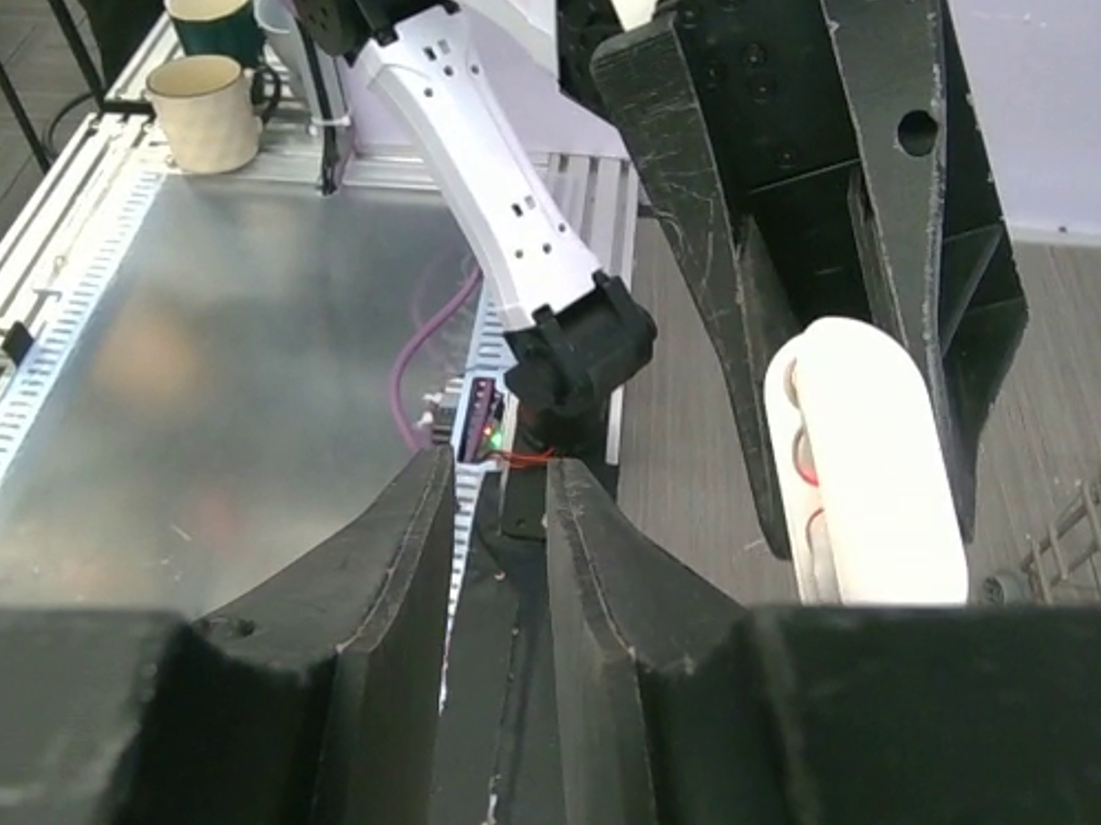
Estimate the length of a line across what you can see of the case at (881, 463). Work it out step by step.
Actual span ≈ 3.1 cm
Edge pixels: (779, 481), (940, 453)
Span in the image = √((940 - 779)² + (481 - 453)²) = 163 px
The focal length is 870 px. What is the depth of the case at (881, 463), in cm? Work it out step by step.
Distance = focal length × actual span / span in the image = 870 × 3.1 / 163 = 16.5 cm
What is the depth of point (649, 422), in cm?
66.0
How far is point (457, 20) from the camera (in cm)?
50.9
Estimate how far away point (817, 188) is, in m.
0.211
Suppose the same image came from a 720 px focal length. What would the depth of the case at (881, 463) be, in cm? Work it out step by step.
Distance = focal length × actual span / span in the image = 720 × 3.1 / 163 = 13.7 cm
